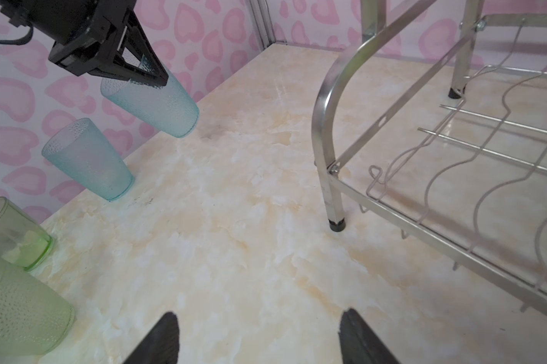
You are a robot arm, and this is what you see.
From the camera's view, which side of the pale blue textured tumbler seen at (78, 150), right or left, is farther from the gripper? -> Left
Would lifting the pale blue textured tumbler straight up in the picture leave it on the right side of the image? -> No
